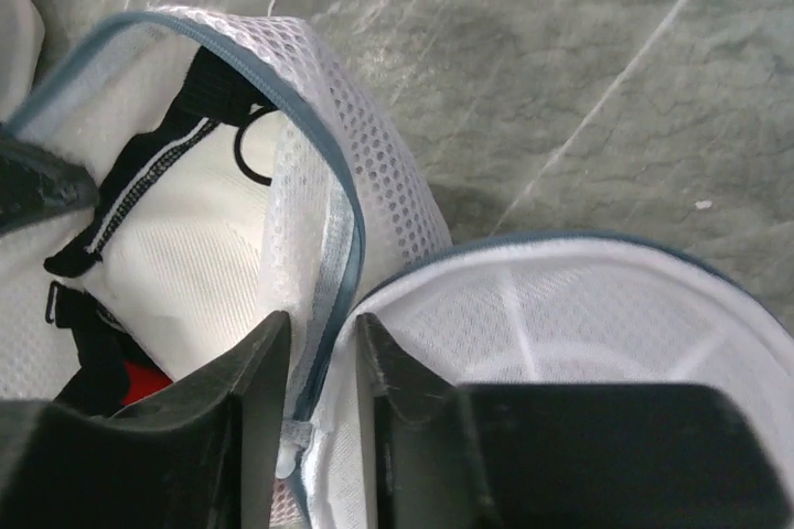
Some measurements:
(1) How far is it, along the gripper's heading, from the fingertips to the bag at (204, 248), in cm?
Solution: ~3.8cm.
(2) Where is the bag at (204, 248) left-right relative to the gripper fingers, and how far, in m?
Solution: 0.046m to the left.
